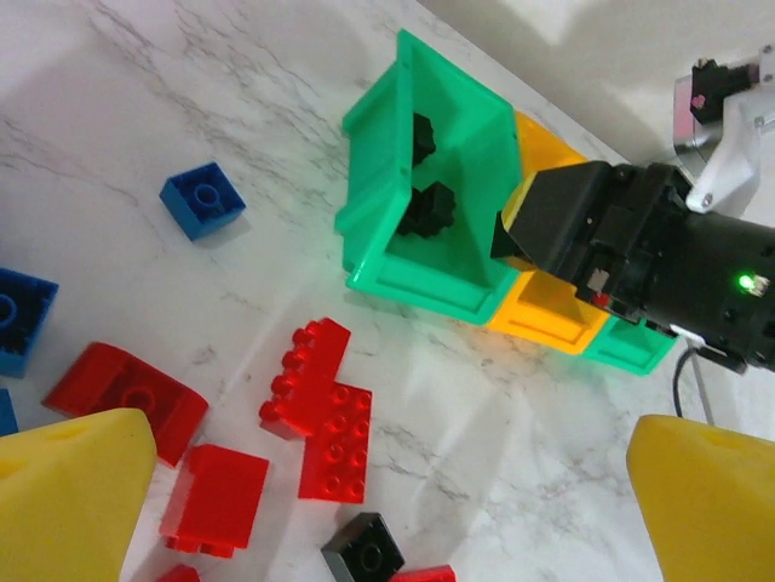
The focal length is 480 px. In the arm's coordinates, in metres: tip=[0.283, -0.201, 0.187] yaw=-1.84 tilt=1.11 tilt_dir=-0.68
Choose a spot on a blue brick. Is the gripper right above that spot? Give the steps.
Blue brick: pixel (202, 201)
Spot straight below the gripper: (168, 476)
Error right in the image: about -0.010 m, ignoring height (the point only appears right of the landing spot because of the viewpoint)
Error up in the image: about 0.145 m
Image right, in the arm's axes = (cos(yaw), sin(yaw)) = (cos(-1.84), sin(-1.84)) = (-0.266, -0.964)
Image up, in the arm's axes = (-sin(yaw), cos(yaw)) = (0.964, -0.266)
Move = error right * image right + error up * image up = -0.010 * (-0.266, -0.964) + 0.145 * (0.964, -0.266) = (0.142, -0.029) m
Target = tip + move = (0.283, -0.201) + (0.142, -0.029) = (0.425, -0.230) m
Length of the move = sqrt(0.142^2 + (-0.029)^2) = 0.145 m
Lined up (within 0.02 m)? 0.145 >= 0.02, so no
